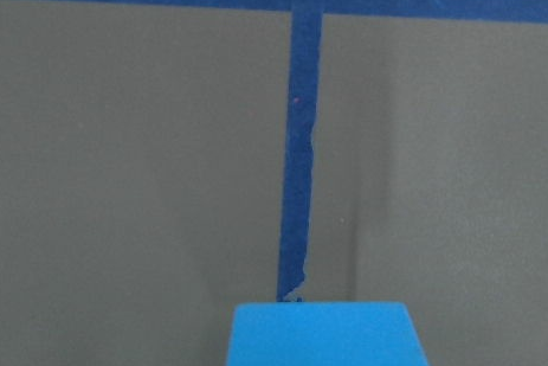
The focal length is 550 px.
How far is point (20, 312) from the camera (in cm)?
19.9
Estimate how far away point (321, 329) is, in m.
0.141
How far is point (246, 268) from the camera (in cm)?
19.3
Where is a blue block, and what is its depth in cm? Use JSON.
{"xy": [295, 353], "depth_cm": 13.3}
